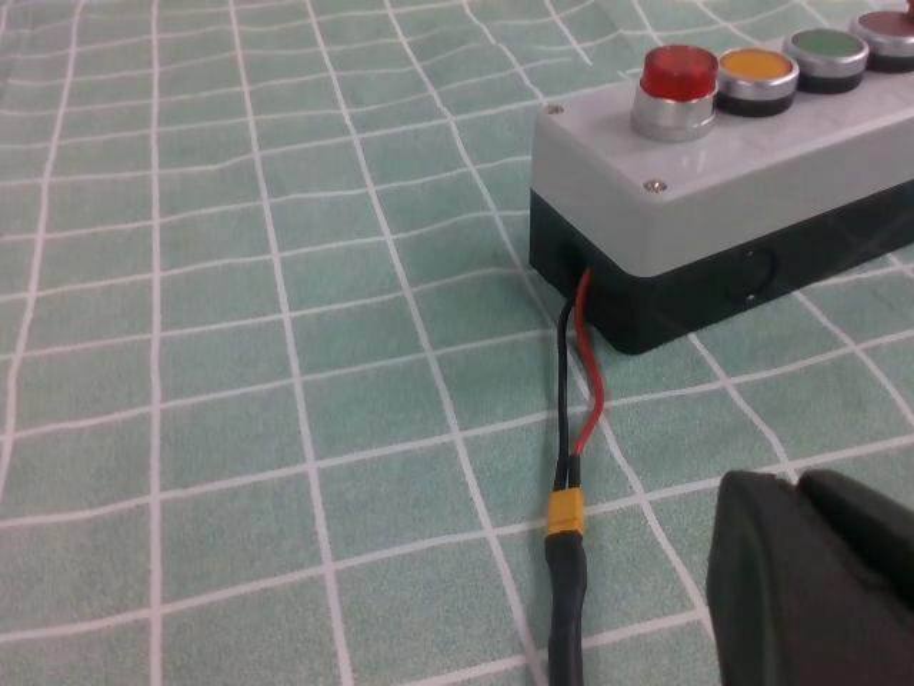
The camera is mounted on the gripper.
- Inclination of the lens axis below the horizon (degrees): 43
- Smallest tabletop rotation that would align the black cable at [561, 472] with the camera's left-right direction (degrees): 83
